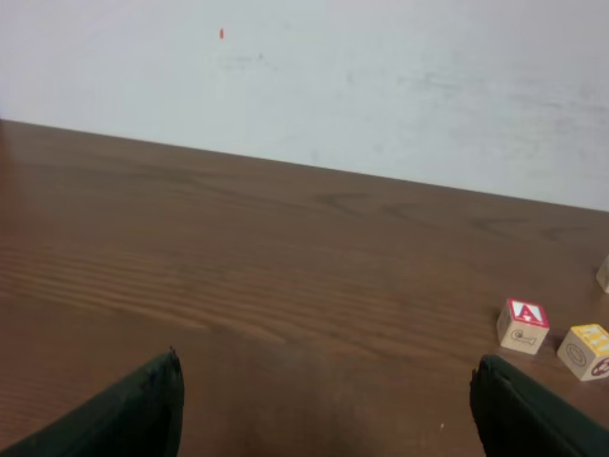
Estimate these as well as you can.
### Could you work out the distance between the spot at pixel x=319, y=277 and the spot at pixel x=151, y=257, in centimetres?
about 15.8 cm

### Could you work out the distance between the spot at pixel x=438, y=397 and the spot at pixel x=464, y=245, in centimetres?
about 22.1 cm

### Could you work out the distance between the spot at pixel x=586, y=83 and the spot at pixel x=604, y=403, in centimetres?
about 40.1 cm

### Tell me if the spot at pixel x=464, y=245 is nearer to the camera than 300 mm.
no

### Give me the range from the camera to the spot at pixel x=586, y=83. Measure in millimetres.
about 499 mm

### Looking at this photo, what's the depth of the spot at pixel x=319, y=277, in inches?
about 15.3 in

